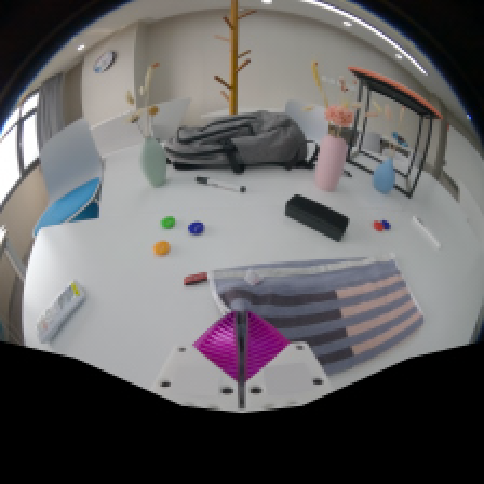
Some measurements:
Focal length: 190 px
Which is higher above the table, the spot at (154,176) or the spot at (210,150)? the spot at (210,150)
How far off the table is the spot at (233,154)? 6.3 cm
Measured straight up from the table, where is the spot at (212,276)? 1.5 cm
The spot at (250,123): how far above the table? 13.7 cm
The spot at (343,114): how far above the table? 22.6 cm
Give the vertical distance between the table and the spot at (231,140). 9.5 cm
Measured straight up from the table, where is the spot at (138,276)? 0.0 cm
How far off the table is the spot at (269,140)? 9.5 cm
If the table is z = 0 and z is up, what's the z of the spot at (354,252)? 0.0 cm
